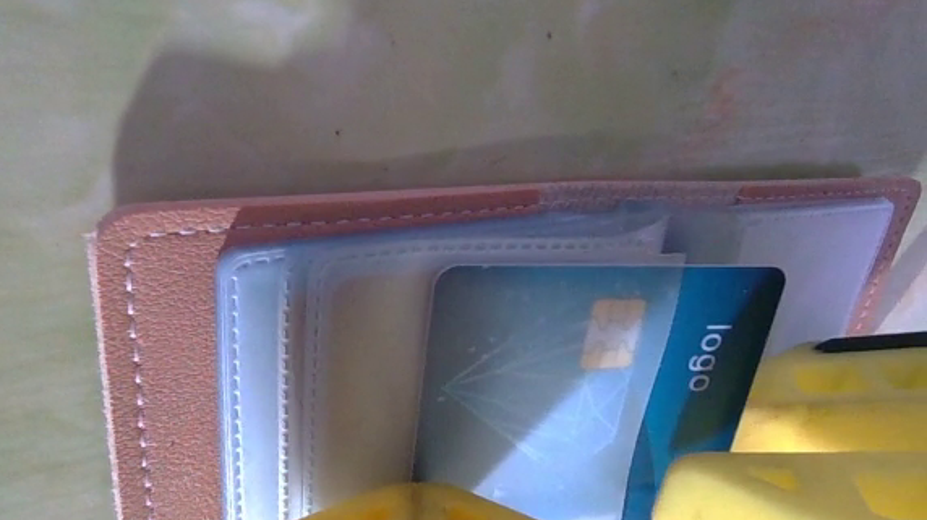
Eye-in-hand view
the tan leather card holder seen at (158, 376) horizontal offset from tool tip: left 3.1cm
